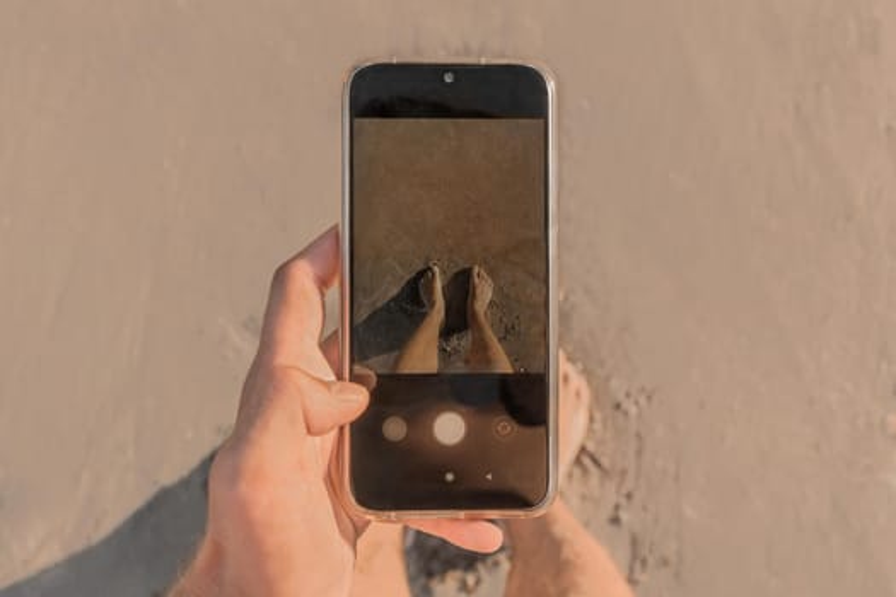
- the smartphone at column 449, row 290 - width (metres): 0.075
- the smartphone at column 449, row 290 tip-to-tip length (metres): 0.159
